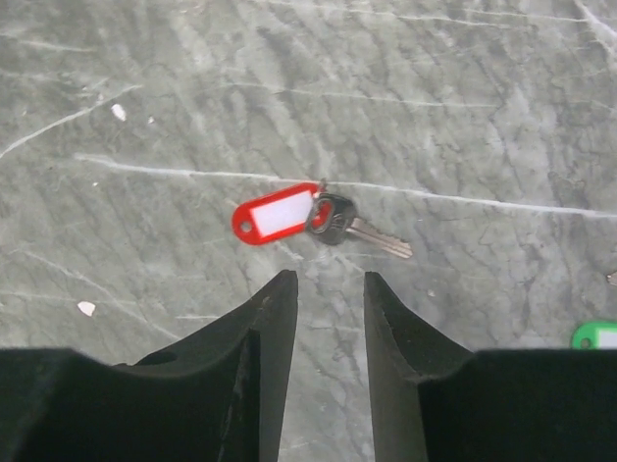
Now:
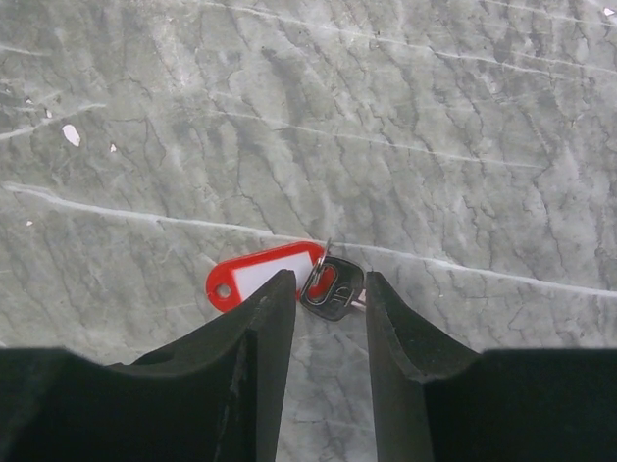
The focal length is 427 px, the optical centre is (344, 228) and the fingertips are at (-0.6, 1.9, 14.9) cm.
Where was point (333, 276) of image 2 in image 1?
[330, 209]
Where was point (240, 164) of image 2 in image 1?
[249, 124]
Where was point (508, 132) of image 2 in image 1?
[465, 79]
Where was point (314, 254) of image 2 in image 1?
[314, 192]
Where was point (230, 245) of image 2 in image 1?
[247, 190]
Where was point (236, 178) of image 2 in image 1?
[247, 135]
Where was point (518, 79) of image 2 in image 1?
[470, 33]
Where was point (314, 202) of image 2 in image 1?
[310, 150]
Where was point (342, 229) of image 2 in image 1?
[335, 170]
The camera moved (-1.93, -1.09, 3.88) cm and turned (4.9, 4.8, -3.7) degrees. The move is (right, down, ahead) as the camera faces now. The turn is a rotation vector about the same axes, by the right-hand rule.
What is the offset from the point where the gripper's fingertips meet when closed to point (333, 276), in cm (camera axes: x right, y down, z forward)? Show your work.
Match in image 1: (330, 209)
Lens distortion: small
Without the rotation = (330, 209) rotated by (-4.9, -4.8, 3.7) degrees = (294, 244)
Shift in x = 294 - 333 = -39 px
Pixels from centre = 294 - 344 = -50 px
Depth = (focal length * move right - pixels from centre * move ahead) / shift = (427 * (-1.93) - (-50) * 3.88) / (-39) = (-824.11 - (-194)) / (-39) = -630.11 / (-39) = 16.2 cm
Right of the camera = (x - centre x) * depth / focal length = (333 - 344) * 16.2 / 427 = -0.4 cm
Down from the camera = (y - centre y) * depth / focal length = (276 - 228) * 16.2 / 427 = 1.8 cm
From the fingertips = (right, down, depth) - fingertips = (-0.4, 1.8, 16.2) - (-0.6, 1.9, 14.9) = (0.2, -0.1, 1.3) cm
Between the fingers? maybe
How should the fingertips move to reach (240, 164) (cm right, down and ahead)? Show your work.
Match in image 1: (249, 124)
Lens distortion: small
Without the rotation = (249, 124) rotated by (-4.9, -4.8, 3.7) degrees = (219, 153)
Shift in x = 219 - 240 = -21 px
Pixels from centre = 219 - 344 = -125 px
Depth = (focal length * move right - pixels from centre * move ahead) / shift = (427 * (-1.93) - (-125) * 3.88) / (-21) = (-824.11 - (-485)) / (-21) = -339.11 / (-21) = 16.1 cm
Right of the camera = (x - centre x) * depth / focal length = (240 - 344) * 16.1 / 427 = -3.9 cm
Down from the camera = (y - centre y) * depth / focal length = (164 - 228) * 16.1 / 427 = -2.4 cm
From the fingertips = (right, down, depth) - fingertips = (-3.9, -2.4, 16.1) - (-0.6, 1.9, 14.9) = (-3.3, -4.3, 1.2) cm
Between the fingers? no
